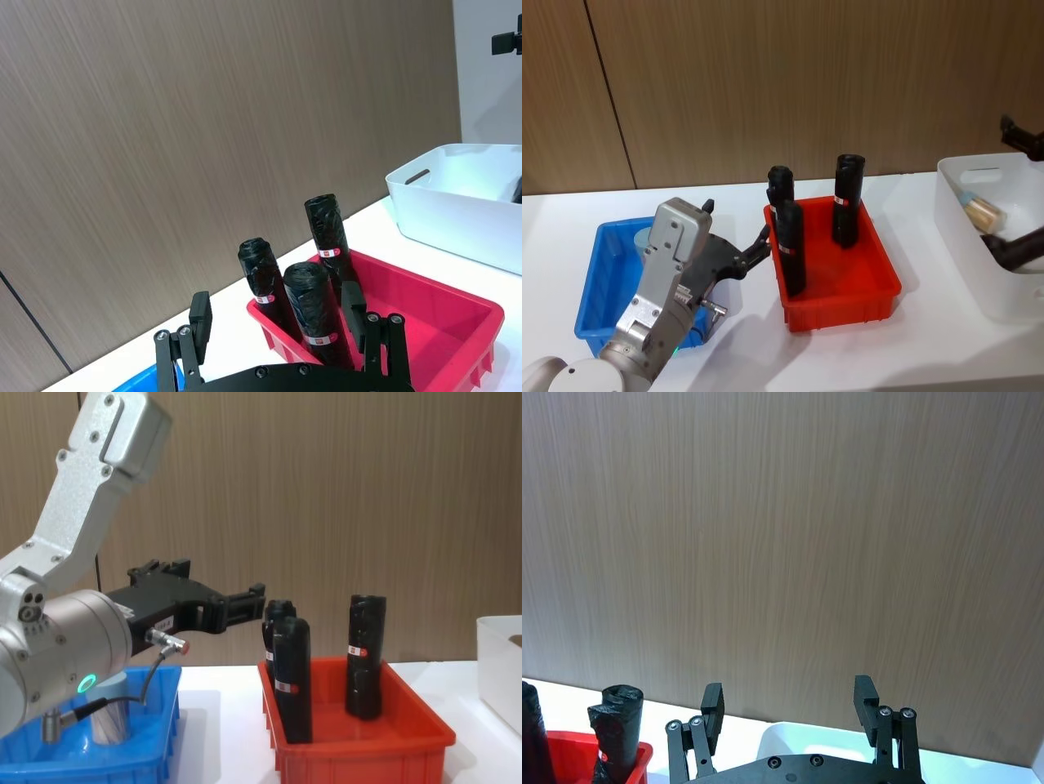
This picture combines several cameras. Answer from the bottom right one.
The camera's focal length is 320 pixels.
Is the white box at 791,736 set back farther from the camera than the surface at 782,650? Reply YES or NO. NO
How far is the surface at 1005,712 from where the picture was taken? Approximately 48.2 cm
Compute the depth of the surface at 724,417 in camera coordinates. Approximately 41.7 cm
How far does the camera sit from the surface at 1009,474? Approximately 38.0 cm
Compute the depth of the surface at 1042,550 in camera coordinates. Approximately 40.0 cm
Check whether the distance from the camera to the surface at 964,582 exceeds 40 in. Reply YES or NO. NO
